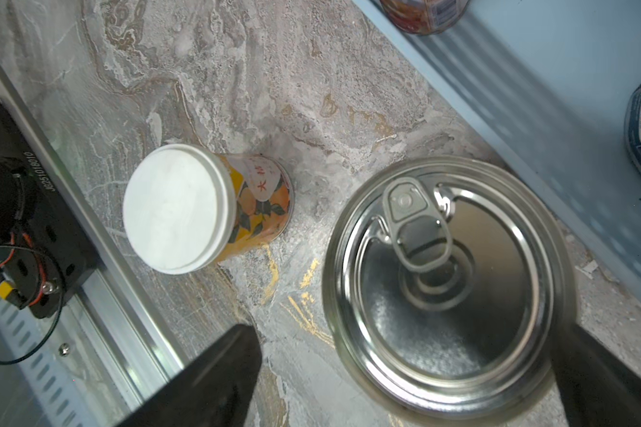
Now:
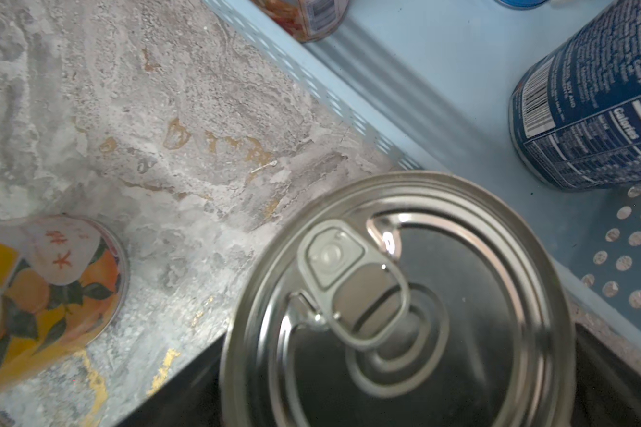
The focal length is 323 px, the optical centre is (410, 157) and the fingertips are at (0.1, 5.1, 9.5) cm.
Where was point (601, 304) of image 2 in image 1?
out of view
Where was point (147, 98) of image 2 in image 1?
[311, 77]
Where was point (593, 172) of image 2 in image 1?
out of view
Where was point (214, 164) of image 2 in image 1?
[351, 132]
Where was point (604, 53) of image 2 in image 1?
out of view
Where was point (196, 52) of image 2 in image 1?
[345, 42]
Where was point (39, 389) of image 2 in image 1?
[244, 262]
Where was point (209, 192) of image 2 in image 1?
[346, 152]
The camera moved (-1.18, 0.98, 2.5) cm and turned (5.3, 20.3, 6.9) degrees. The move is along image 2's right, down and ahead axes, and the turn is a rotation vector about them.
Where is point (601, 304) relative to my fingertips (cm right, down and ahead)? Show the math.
Same point in image 1: out of view, so can't triangulate
Depth ≈ 11.7 cm
Right of the camera ≈ 7.0 cm
Down from the camera ≈ 5.0 cm
From the fingertips = (right, down, depth) - fingertips = (7.0, 5.0, 11.7) - (0.1, 5.1, 9.5) = (6.9, -0.1, 2.2) cm
If I closed now, would that point be between the fingertips? no
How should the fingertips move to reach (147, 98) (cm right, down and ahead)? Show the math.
Same point in image 1: (311, 77)
Lens distortion: small, but non-square pixels can throw off triangulation
Depth ≈ 18.1 cm
Right of the camera ≈ -14.7 cm
Down from the camera ≈ -3.1 cm
From the fingertips = (right, down, depth) - fingertips = (-14.7, -3.1, 18.1) - (0.1, 5.1, 9.5) = (-14.8, -8.2, 8.6) cm
If I closed now, would that point be between the fingertips? no
